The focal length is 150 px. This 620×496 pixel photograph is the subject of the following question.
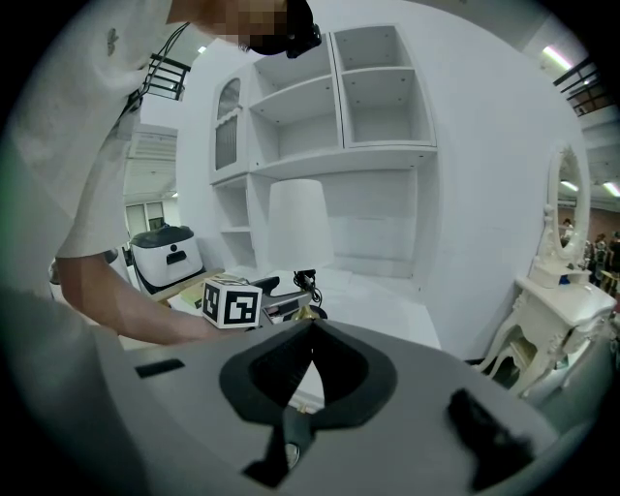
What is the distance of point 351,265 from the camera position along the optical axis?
0.739 meters

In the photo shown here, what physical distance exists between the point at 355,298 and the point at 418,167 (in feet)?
1.965

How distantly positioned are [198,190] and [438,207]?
1.731 meters

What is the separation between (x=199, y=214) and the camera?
4.015ft

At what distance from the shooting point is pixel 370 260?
2.275ft

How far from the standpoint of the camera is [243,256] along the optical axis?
35.87 inches

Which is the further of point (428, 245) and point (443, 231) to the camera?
point (428, 245)

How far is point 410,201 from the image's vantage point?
577mm

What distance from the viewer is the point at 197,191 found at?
3.820ft

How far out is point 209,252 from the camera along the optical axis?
49.93 inches

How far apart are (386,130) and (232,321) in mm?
857

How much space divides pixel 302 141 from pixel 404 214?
0.633 metres

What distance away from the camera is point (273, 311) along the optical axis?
0.249 m

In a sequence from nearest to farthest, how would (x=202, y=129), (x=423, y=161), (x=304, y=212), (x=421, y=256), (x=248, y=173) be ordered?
(x=304, y=212), (x=423, y=161), (x=421, y=256), (x=248, y=173), (x=202, y=129)

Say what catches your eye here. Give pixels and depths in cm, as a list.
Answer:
- lamp shade (296,224): 27.5 cm

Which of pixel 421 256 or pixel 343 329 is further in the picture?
pixel 421 256

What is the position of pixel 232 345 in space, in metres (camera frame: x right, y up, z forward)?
(-0.042, -0.052, 0.063)

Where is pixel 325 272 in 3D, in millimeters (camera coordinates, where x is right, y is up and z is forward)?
(69, -138, 749)
